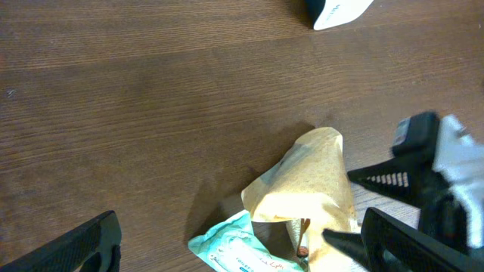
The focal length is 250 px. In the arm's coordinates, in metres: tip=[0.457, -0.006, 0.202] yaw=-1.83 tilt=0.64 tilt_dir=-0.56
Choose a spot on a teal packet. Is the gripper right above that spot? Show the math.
Teal packet: pixel (229, 248)
Where the gripper would land: (203, 188)
Offset right in the image ≈ 0.026 m
Offset up in the image ≈ -0.060 m
Image right, in the arm's axes = (cos(yaw), sin(yaw)) = (cos(-1.83), sin(-1.83)) = (-0.256, -0.967)
Image up, in the arm's axes = (-sin(yaw), cos(yaw)) = (0.967, -0.256)
Move = offset right · image right + offset up · image up = 0.026 · (-0.256, -0.967) + (-0.060) · (0.967, -0.256) = (-0.065, -0.010) m
New position = tip + move = (0.457, -0.006) + (-0.065, -0.010) = (0.392, -0.016) m
Length of the move = √((-0.065)² + (-0.010)²) = 0.066 m
Lined up (within 0.02 m)? 0.066 ≥ 0.02, so no
